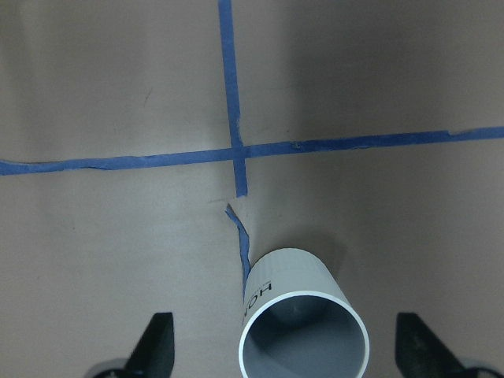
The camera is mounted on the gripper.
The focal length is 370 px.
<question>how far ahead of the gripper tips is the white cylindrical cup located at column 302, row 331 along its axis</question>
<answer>Around 14.3 centimeters forward.</answer>
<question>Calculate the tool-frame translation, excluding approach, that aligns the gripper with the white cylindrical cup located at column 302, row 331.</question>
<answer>Move 2.8 centimeters to the right and 7.9 centimeters down.</answer>
